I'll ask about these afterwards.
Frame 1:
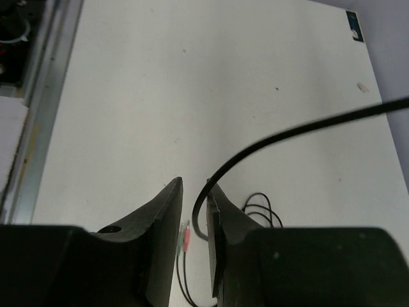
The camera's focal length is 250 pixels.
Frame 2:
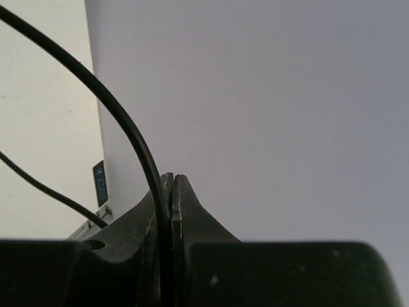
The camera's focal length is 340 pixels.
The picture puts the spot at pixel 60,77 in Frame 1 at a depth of 0.435 m.
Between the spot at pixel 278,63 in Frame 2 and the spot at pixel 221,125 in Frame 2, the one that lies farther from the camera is the spot at pixel 221,125 in Frame 2.
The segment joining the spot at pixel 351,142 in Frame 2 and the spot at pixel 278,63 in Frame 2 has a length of 0.147 m.
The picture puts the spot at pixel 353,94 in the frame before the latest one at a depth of 0.591 m.
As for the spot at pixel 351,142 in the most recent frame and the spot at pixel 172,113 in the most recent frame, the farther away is the spot at pixel 172,113 in the most recent frame.
